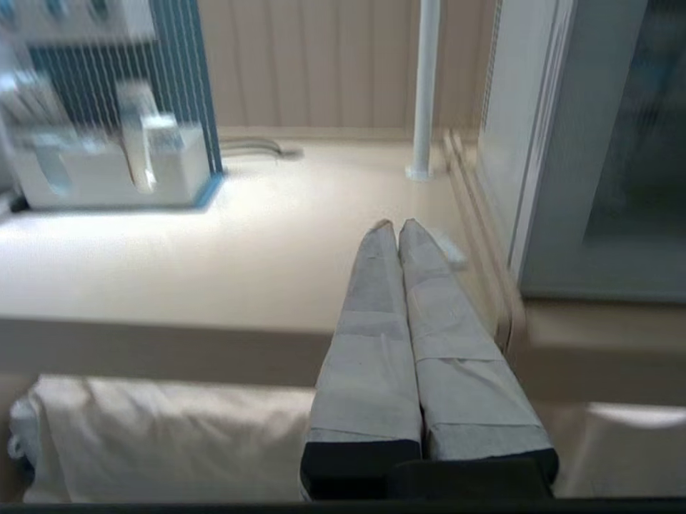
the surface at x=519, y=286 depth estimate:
54.1 centimeters.
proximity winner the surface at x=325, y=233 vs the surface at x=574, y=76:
The surface at x=574, y=76.
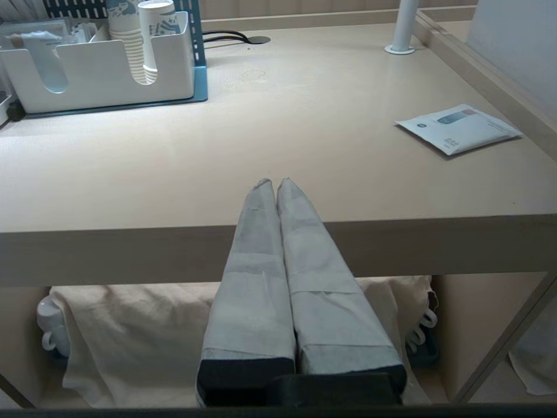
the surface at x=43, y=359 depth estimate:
71.9 centimeters.
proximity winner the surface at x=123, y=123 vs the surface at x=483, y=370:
The surface at x=123, y=123.
